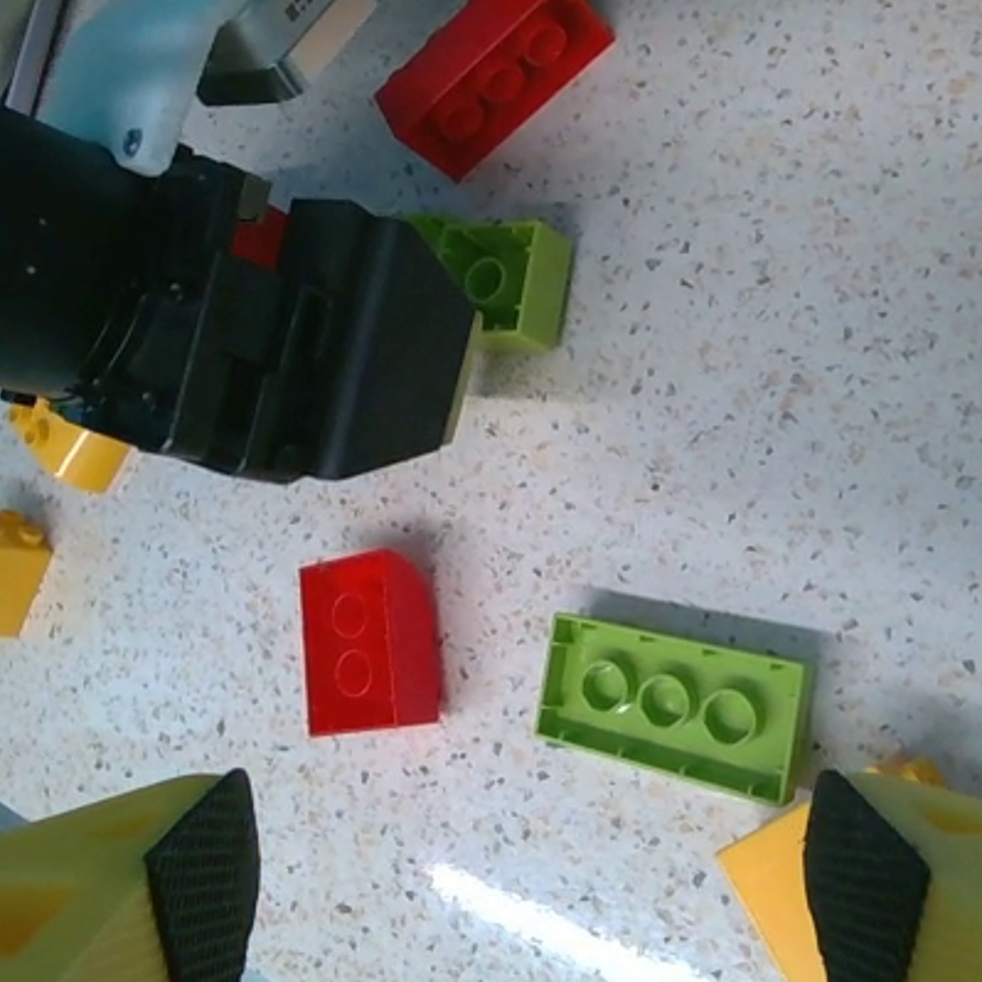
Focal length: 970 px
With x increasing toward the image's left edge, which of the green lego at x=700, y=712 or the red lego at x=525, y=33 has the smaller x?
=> the green lego
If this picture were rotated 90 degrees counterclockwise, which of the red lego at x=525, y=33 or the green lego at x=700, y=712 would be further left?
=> the red lego
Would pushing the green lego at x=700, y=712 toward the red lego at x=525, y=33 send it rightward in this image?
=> no
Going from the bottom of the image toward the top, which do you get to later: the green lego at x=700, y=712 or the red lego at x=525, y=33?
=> the red lego
